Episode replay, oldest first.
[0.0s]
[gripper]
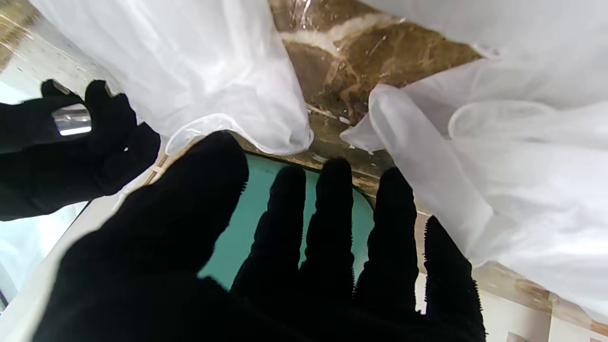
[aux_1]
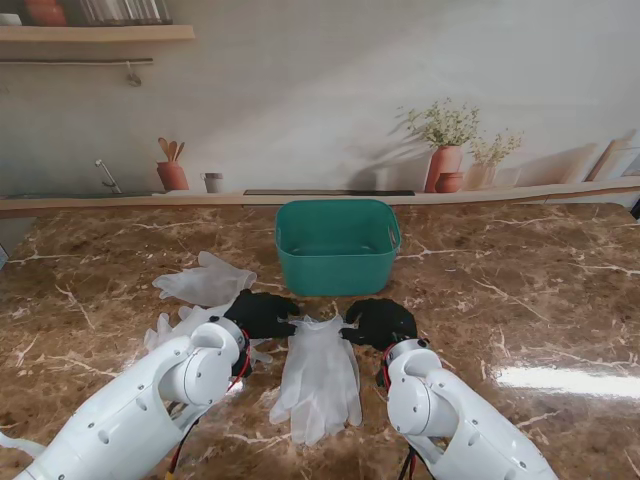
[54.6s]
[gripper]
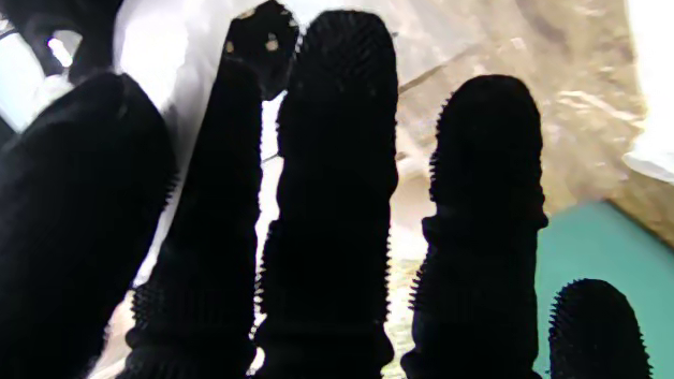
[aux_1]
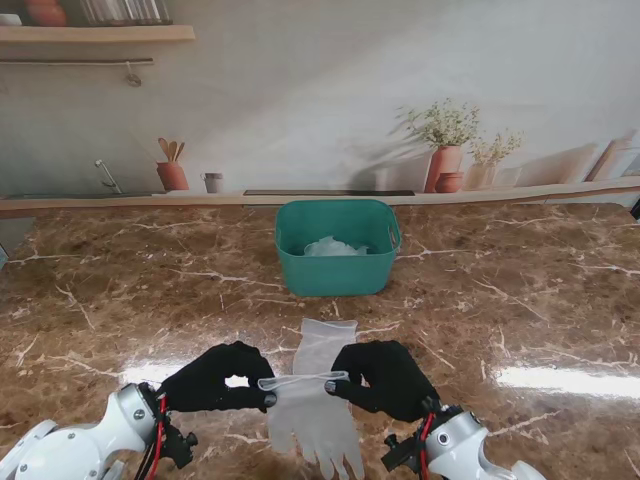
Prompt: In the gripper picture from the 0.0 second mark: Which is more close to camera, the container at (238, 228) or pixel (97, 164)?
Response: When the container at (238, 228) and pixel (97, 164) are compared by distance to the camera, the closer is pixel (97, 164).

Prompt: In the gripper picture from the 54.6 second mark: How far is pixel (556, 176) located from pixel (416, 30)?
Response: The distance from pixel (556, 176) to pixel (416, 30) is 22.5 cm.

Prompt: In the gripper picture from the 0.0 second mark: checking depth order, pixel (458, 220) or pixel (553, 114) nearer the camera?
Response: Of pixel (553, 114) and pixel (458, 220), the one nearer the lens is pixel (553, 114).

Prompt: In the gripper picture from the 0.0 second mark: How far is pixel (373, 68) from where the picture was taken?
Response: From where the picture was taken, pixel (373, 68) is about 10.5 cm away.

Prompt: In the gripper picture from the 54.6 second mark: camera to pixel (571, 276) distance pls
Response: The camera's distance to pixel (571, 276) comes out to 40.9 cm.

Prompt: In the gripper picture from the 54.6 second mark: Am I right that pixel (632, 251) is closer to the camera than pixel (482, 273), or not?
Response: no

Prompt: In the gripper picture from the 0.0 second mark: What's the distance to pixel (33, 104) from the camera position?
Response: The distance between the lens and pixel (33, 104) is 12.8 cm.

